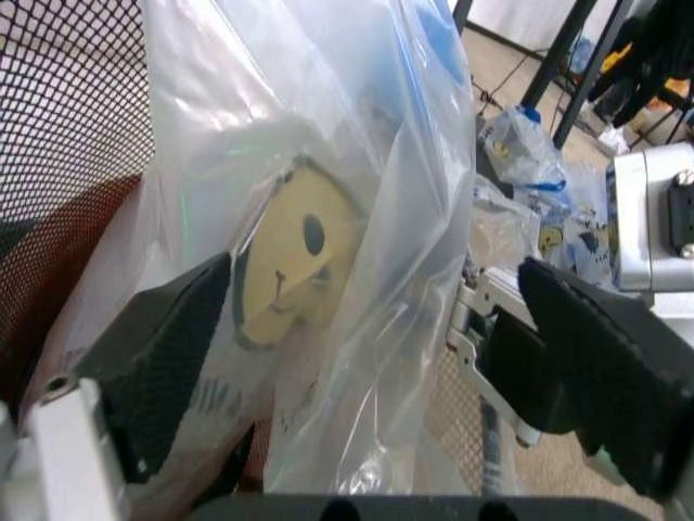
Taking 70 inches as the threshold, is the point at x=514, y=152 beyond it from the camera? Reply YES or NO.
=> NO
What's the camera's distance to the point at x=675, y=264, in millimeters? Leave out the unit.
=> 132
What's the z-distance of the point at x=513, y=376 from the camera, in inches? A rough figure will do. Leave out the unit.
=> 6
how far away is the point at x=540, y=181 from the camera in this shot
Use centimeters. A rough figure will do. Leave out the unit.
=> 101
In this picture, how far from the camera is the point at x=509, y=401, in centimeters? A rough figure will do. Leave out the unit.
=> 16
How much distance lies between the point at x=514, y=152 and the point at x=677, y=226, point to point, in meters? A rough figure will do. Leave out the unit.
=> 1.10
